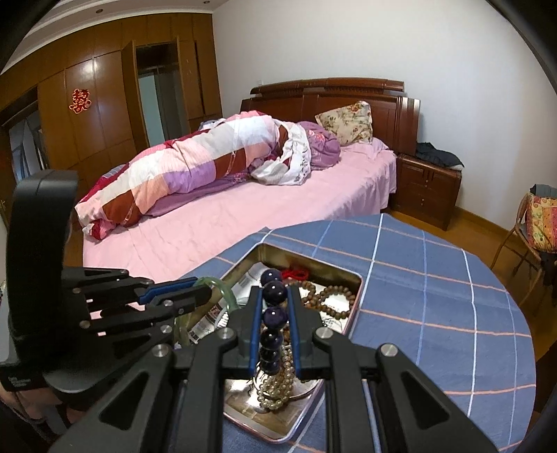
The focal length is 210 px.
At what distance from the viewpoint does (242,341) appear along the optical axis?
0.07 meters

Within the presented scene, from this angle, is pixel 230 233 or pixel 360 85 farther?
pixel 360 85

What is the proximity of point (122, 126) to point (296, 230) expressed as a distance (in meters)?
2.75

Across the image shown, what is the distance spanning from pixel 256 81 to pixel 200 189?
216.4 centimetres

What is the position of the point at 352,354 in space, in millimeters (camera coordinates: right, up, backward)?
(28, -40, -62)

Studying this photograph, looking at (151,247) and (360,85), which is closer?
(151,247)

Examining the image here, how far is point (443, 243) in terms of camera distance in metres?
0.30

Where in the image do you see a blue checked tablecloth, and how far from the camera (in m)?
[435, 306], 0.217 m

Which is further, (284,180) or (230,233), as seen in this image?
(284,180)

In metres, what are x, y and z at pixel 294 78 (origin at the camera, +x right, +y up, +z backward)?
(0.251, 1.738, -1.840)

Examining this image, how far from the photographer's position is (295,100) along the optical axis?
5.977 feet

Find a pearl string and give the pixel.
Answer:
(278, 382)

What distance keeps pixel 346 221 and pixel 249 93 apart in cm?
274.2

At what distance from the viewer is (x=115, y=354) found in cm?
7.6

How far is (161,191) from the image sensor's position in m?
0.80

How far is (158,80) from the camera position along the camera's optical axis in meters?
2.36

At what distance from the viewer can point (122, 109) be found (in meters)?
1.77

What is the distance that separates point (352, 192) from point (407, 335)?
31.30 inches

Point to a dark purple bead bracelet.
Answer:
[273,318]

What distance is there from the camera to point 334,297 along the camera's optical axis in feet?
0.84
